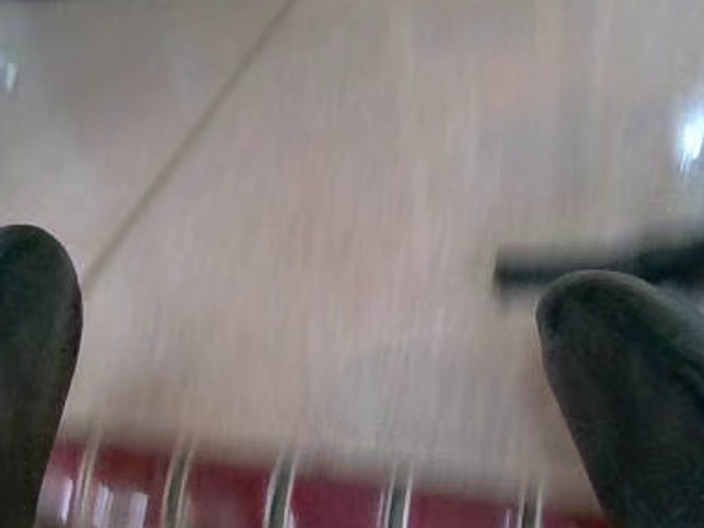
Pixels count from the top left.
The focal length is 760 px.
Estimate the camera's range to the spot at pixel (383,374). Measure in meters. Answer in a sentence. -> From the lens, the spot at pixel (383,374) is about 0.151 meters away.
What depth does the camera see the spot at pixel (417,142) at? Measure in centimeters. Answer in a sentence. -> The spot at pixel (417,142) has a depth from the camera of 21.0 centimeters.
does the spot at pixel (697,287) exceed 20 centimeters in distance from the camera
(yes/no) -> No.
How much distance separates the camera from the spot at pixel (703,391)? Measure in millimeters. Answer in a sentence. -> The spot at pixel (703,391) has a depth from the camera of 75 millimeters.
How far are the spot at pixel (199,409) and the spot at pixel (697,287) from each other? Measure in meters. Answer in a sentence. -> In the real scene, the spot at pixel (199,409) and the spot at pixel (697,287) are separated by 0.096 meters, point to point.
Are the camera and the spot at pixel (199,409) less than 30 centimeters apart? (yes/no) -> Yes.
